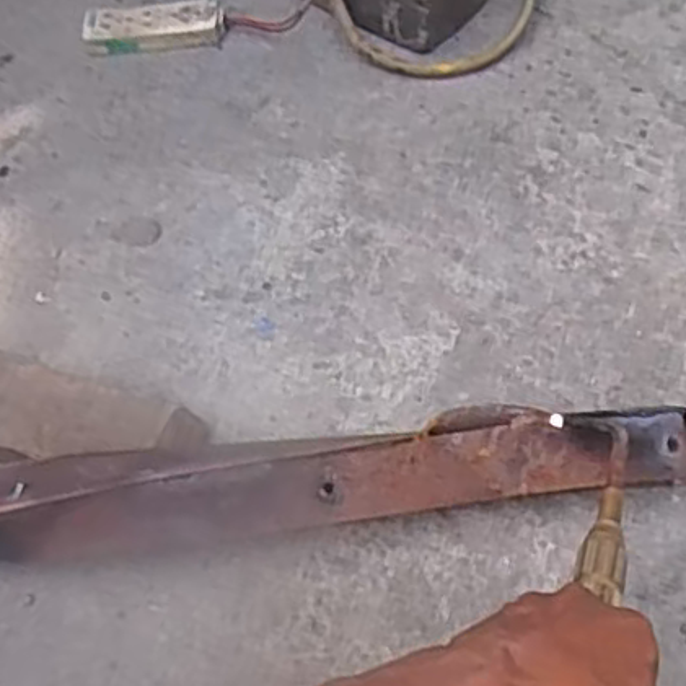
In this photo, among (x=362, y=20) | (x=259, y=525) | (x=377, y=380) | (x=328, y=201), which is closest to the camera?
(x=259, y=525)

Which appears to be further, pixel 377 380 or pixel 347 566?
pixel 377 380

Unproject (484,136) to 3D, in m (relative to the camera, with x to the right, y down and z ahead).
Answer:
(0.131, -0.191, 0.849)

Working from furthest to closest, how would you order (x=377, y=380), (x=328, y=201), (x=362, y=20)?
(x=362, y=20) > (x=328, y=201) > (x=377, y=380)

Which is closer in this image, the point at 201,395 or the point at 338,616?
the point at 338,616

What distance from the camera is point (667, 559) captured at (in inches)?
24.68

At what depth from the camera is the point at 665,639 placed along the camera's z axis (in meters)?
0.599

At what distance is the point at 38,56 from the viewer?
0.953 meters

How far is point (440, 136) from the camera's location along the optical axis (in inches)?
33.65

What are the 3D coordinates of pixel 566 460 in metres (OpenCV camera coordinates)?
(0.146, 0.077, 0.608)

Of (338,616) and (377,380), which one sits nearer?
(338,616)

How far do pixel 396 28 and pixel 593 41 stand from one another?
0.643 feet

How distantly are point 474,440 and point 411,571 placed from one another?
0.102 metres

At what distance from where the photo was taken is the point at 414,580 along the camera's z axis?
634mm

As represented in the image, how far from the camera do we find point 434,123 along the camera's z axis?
0.865m

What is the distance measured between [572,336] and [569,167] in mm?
181

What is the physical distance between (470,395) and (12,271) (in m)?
0.402

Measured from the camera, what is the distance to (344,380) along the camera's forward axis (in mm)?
722

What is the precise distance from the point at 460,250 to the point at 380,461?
24.6 centimetres

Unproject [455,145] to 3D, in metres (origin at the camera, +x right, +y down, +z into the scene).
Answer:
(0.103, -0.181, 0.846)

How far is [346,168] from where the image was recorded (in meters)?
0.840

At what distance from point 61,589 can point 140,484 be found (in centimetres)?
10.8

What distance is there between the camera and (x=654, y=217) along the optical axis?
78.4 cm
